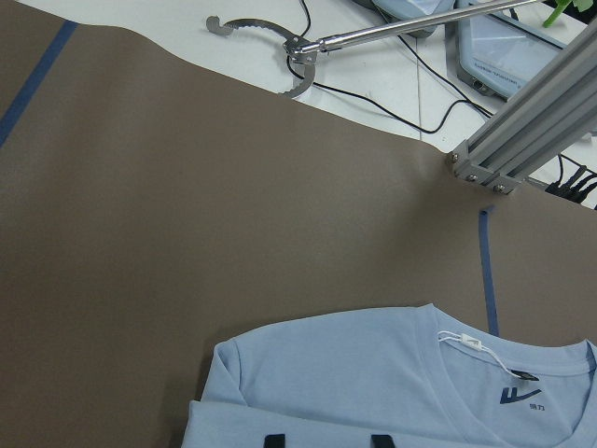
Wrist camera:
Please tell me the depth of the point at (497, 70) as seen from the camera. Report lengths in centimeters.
72.2

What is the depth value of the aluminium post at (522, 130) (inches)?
14.4

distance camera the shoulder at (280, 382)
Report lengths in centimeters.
27.9

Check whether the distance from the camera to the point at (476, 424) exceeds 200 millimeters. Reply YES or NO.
YES

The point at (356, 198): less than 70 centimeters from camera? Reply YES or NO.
YES

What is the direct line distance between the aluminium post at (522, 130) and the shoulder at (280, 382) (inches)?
11.2

